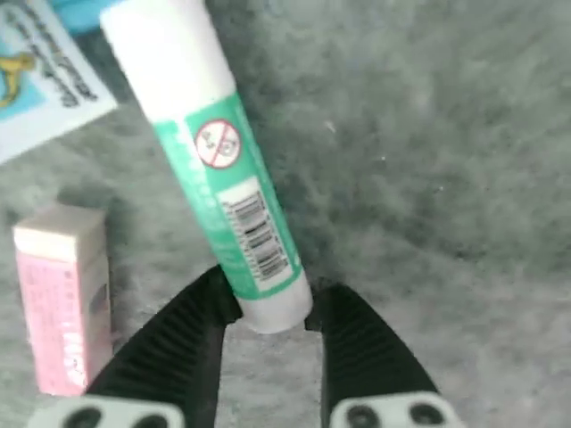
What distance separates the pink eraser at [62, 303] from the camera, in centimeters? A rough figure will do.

11

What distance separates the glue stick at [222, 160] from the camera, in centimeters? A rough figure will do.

9

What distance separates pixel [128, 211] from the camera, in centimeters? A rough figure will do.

11

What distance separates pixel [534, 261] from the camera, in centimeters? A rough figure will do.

11

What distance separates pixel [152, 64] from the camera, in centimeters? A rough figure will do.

8

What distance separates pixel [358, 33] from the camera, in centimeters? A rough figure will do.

9

